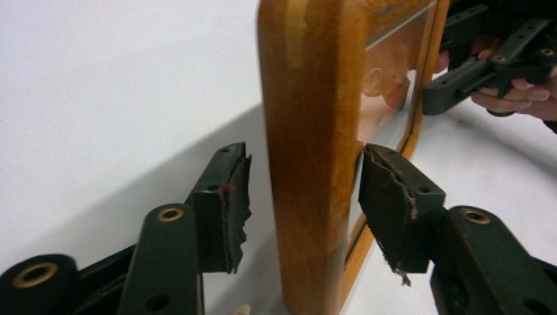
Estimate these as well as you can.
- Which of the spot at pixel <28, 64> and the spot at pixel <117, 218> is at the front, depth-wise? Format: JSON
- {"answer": "spot at pixel <117, 218>"}
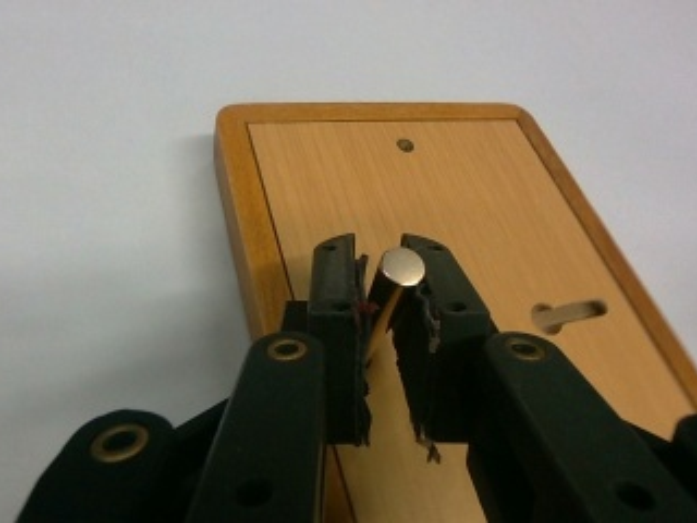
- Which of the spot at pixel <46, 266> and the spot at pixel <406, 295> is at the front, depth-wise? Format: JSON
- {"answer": "spot at pixel <406, 295>"}
